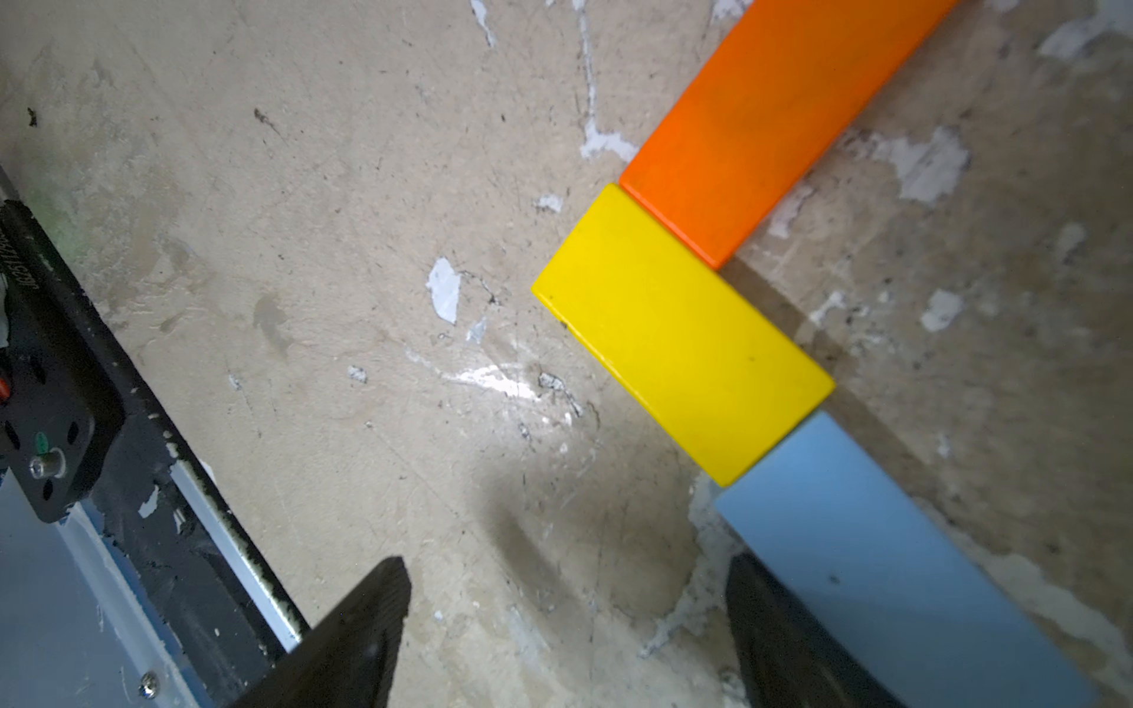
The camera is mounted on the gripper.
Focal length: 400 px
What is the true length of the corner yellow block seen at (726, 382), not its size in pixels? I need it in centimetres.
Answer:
6.0cm
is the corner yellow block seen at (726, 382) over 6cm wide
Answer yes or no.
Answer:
no
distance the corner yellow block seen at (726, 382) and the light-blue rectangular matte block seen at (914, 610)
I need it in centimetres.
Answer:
5.2cm
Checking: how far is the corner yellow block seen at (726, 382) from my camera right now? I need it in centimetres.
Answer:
8.2cm
